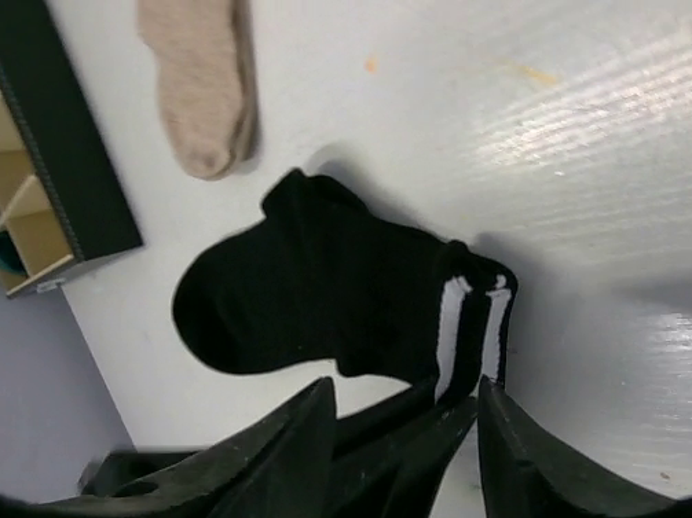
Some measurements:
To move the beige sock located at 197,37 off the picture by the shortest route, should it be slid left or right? left
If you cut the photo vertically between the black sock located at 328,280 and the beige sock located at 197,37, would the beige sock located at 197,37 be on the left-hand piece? yes
